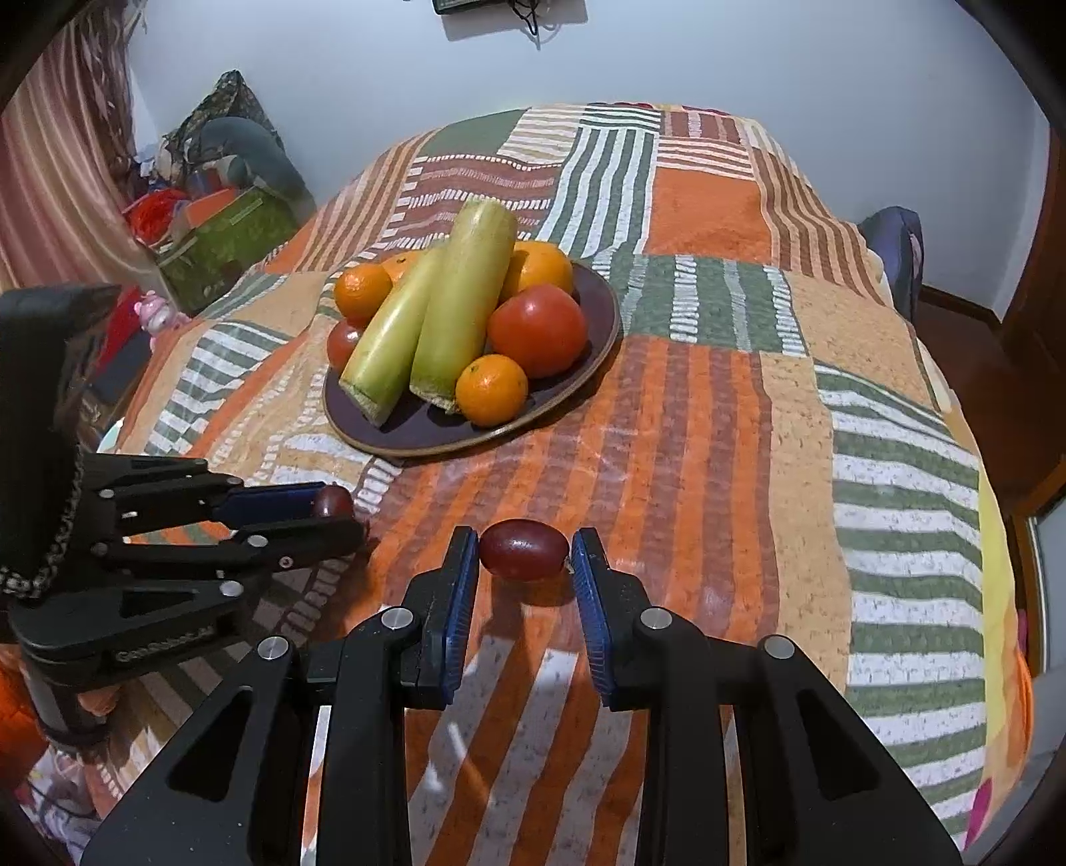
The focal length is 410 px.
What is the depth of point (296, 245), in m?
0.45
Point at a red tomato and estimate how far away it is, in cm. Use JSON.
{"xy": [342, 341], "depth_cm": 23.4}
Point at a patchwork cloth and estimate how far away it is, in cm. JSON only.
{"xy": [771, 452], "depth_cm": 16.3}
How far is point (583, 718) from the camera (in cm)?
11.0
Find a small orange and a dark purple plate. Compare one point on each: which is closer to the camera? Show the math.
Small orange: pixel (494, 386), depth ≈ 18.1 cm
Dark purple plate: pixel (416, 428), depth ≈ 21.8 cm
Depths: 18.1 < 21.8
Closer to the camera: small orange
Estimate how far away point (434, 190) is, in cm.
40.6
